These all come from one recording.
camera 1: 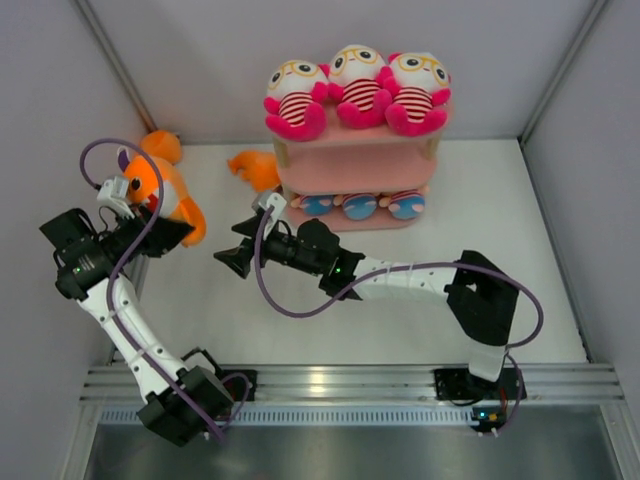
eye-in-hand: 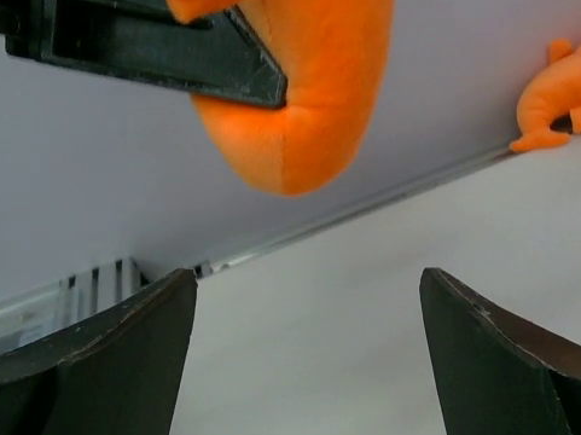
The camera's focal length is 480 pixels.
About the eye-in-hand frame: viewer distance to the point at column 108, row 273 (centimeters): 58.5
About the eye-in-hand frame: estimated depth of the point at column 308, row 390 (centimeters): 41.0
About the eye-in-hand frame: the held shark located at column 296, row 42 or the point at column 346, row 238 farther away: point at column 346, row 238
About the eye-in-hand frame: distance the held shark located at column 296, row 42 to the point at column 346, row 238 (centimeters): 39.5
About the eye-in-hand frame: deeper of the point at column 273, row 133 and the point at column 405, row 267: point at column 405, row 267
